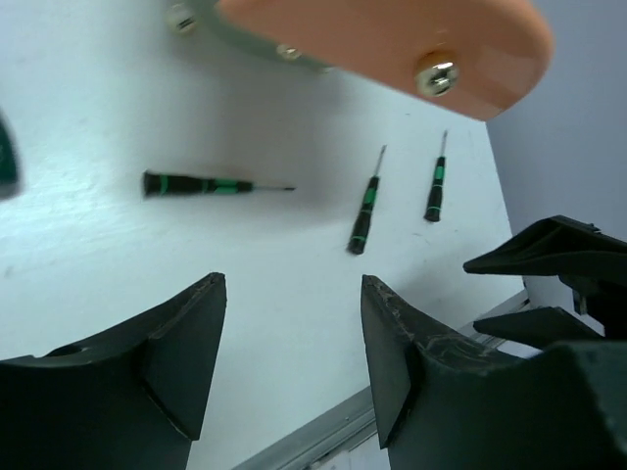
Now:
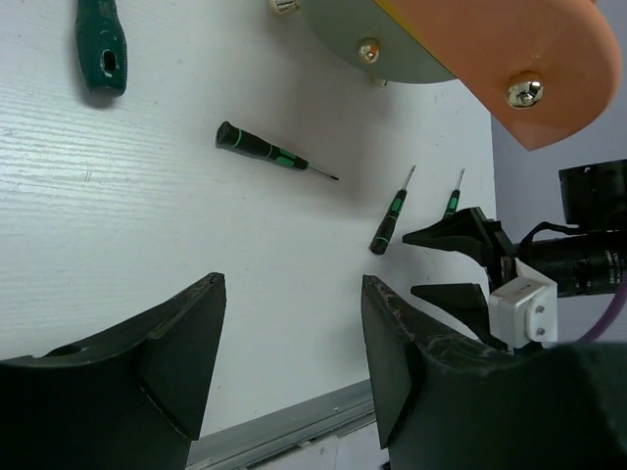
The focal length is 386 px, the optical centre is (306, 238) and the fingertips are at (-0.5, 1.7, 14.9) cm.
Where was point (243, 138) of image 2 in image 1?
[170, 183]
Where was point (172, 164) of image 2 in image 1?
[99, 231]
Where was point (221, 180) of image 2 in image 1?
[159, 230]
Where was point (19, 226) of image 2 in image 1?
out of view
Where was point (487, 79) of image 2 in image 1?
[393, 68]
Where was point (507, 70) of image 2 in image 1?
[413, 52]
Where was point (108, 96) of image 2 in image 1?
[3, 188]
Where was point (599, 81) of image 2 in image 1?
[522, 45]
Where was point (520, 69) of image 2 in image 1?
[426, 49]
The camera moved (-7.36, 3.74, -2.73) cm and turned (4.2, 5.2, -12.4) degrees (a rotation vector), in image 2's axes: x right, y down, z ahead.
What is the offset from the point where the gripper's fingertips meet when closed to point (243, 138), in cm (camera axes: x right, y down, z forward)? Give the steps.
Match in image 1: (170, 183)
Lens distortion: small
Corrected for the turn = (170, 183) rotated by (-4.2, -5.2, 12.4) degrees = (144, 178)
Disparity in x = 144 - 243 = -99 px
Pixels from centre = 144 - 306 = -162 px
Depth = (focal length × move right - pixels from centre × move ahead) / disparity = (386 × (-7.36) - (-162) × (-2.73)) / (-99) = (-2840.96 - 442.26) / (-99) = -3283.22 / (-99) = 33.2 cm
Right of the camera = (x - centre x) × depth / focal length = (243 - 306) × 33.2 / 386 = -5.4 cm
Down from the camera = (y - centre y) × depth / focal length = (138 - 238) × 33.2 / 386 = -8.6 cm
Offset = (right, down, depth) - fingertips = (-5.4, -8.6, 33.2) - (-0.5, 1.7, 14.9) = (-4.9, -10.3, 18.3) cm
Between the fingers? no
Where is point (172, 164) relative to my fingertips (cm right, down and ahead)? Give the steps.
Match in image 1: (99, 231)
Lens distortion: small
Corrected for the turn = (99, 231) rotated by (-4.2, -5.2, 12.4) degrees = (56, 209)
Disparity in x = 56 - 172 = -116 px
Pixels from centre = 56 - 306 = -250 px
Depth = (focal length × move right - pixels from centre × move ahead) / disparity = (386 × (-7.36) - (-250) × (-2.73)) / (-116) = (-2840.96 - 682.5) / (-116) = -3523.46 / (-116) = 30.4 cm
Right of the camera = (x - centre x) × depth / focal length = (172 - 306) × 30.4 / 386 = -10.6 cm
Down from the camera = (y - centre y) × depth / focal length = (164 - 238) × 30.4 / 386 = -5.8 cm
Offset = (right, down, depth) - fingertips = (-10.6, -5.8, 30.4) - (-0.5, 1.7, 14.9) = (-10.1, -7.5, 15.5) cm
Between the fingers? no
